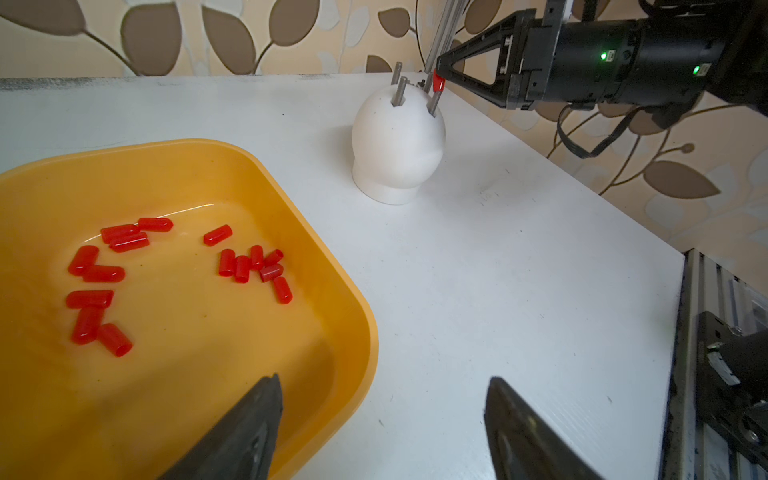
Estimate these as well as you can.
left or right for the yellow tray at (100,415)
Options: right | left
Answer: left
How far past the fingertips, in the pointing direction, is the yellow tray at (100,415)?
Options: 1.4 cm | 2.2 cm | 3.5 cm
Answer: 3.5 cm
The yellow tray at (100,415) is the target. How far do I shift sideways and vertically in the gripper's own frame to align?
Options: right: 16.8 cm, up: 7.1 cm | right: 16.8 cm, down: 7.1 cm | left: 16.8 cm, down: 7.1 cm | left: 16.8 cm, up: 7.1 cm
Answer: left: 16.8 cm, down: 7.1 cm
